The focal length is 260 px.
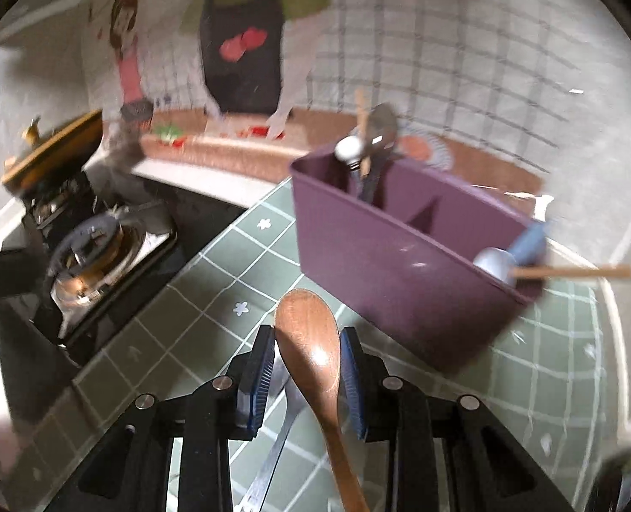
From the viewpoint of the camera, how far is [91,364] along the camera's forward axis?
0.16 m

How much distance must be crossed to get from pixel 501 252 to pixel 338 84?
23.9cm

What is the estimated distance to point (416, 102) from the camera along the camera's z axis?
0.22 m

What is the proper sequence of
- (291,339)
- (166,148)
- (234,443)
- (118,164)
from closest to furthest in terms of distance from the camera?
(291,339)
(234,443)
(166,148)
(118,164)

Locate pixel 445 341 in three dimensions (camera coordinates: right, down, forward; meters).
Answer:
(0.088, 0.056, 0.154)

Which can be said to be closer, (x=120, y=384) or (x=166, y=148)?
(x=120, y=384)

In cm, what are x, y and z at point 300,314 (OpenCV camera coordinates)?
(-0.7, 2.6, 11.5)

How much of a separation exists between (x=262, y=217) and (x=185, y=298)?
12.7 cm

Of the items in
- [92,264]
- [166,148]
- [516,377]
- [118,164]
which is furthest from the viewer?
[118,164]

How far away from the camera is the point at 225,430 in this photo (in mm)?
60

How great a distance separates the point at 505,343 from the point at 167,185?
1.677ft

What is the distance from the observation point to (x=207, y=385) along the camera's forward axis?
0.07 meters

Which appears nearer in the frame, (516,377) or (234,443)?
(234,443)

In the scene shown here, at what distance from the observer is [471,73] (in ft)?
0.56

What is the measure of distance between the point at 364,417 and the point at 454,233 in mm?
172

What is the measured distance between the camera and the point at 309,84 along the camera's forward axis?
26.3cm

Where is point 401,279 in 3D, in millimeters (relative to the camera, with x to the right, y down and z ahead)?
(54, 14, 159)

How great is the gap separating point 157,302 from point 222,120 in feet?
0.99

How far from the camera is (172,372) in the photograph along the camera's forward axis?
0.17 m

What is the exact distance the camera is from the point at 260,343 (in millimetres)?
100

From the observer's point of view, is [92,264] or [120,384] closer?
[120,384]

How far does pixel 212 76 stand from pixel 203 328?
364 millimetres

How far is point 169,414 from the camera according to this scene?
6.0cm
